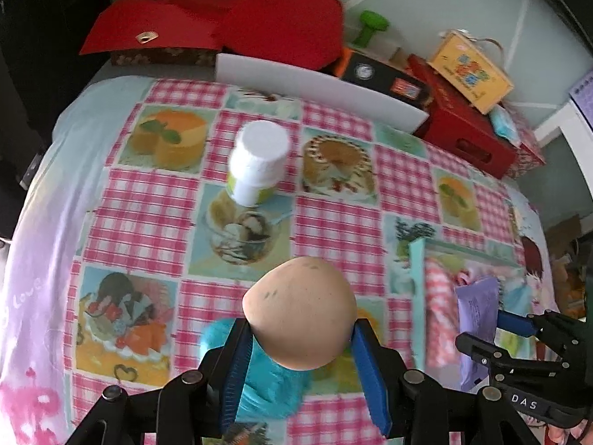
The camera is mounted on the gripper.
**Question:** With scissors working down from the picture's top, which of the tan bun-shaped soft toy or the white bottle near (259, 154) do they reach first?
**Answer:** the white bottle

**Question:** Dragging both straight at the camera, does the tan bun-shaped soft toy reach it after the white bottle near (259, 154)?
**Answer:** no

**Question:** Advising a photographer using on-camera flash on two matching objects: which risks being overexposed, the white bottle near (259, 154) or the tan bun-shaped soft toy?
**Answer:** the tan bun-shaped soft toy

